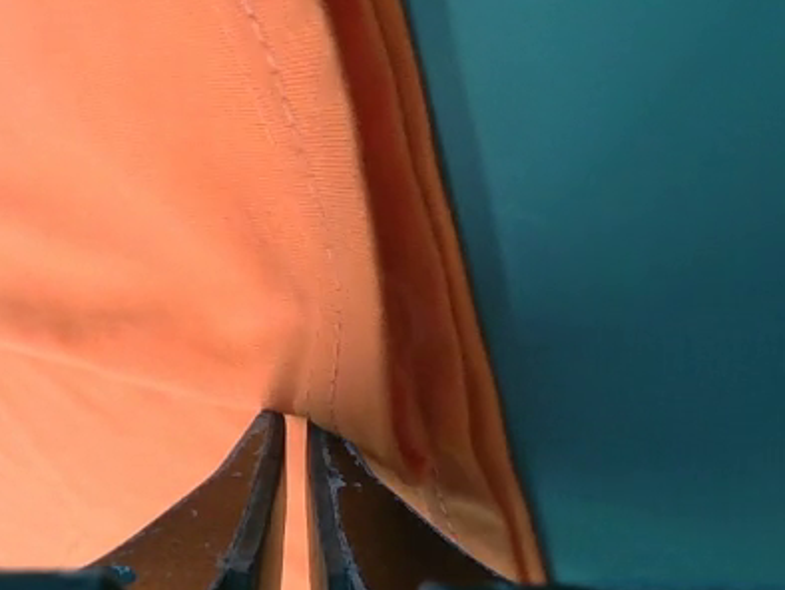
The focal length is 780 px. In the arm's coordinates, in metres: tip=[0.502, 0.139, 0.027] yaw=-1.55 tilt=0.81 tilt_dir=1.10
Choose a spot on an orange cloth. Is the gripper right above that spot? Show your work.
Orange cloth: at (60, 186)
Going straight down, the gripper lands at: (316, 409)
Offset right in the image ≈ -0.077 m
Offset up in the image ≈ 0.027 m
Image right, in the arm's axes = (cos(yaw), sin(yaw)) = (cos(-1.55), sin(-1.55)) = (0.021, -1.000)
Image up, in the arm's axes = (-sin(yaw), cos(yaw)) = (1.000, 0.021)
Move = offset right × image right + offset up × image up = -0.077 × (0.021, -1.000) + 0.027 × (1.000, 0.021) = (0.025, 0.078) m
New position = tip + move = (0.502, 0.139) + (0.025, 0.078) = (0.527, 0.217) m
Distance to move = √(0.025² + 0.078²) = 0.082 m
Lined up (within 0.02 m)? 0.082 ≥ 0.02, so no
